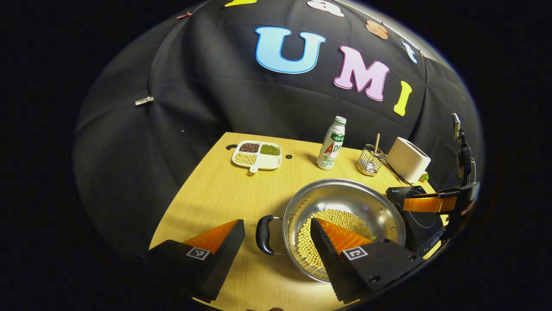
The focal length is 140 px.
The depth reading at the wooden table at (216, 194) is 300 millimeters.
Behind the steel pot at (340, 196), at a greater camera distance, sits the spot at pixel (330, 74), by 221 millimeters.
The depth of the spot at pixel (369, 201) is 274 millimeters.
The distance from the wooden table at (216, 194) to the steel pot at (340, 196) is 303 millimeters.
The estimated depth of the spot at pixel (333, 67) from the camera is 495 millimeters.
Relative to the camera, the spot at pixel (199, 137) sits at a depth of 619 millimeters.
